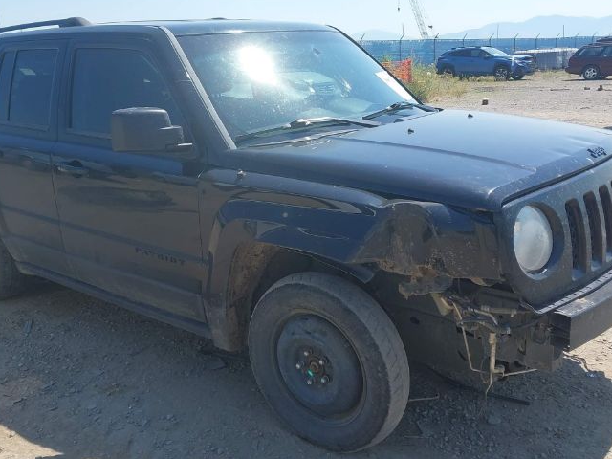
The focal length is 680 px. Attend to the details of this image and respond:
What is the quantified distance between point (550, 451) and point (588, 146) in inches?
57.7

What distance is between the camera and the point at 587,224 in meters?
3.01

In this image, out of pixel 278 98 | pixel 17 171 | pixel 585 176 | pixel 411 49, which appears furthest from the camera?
pixel 411 49

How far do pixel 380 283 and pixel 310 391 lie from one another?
0.63 meters

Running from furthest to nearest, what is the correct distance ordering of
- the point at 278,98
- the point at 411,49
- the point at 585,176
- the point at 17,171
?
the point at 411,49
the point at 17,171
the point at 278,98
the point at 585,176

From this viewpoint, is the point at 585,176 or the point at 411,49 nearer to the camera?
the point at 585,176

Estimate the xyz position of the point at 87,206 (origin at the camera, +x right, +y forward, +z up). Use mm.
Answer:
(-1314, 4001, 141)

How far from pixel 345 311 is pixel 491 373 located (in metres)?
0.67

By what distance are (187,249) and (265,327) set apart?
61 centimetres

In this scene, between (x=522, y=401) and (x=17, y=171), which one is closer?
(x=522, y=401)

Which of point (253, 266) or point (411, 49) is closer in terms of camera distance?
point (253, 266)

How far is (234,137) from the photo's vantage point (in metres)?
3.43

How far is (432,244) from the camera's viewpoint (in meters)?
2.65

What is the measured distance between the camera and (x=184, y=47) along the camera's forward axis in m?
3.65

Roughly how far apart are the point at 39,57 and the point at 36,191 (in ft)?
2.96

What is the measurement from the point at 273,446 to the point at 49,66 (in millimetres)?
2791

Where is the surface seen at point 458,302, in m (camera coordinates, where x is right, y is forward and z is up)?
(0.62, 2.80, -0.30)

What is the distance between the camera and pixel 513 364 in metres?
3.08

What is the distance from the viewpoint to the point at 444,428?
11.2ft

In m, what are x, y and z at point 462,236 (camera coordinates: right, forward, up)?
(0.60, 2.63, -0.03)

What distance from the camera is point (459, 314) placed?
281 cm

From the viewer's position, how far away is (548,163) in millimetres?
3018

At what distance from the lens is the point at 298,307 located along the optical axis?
10.3 feet
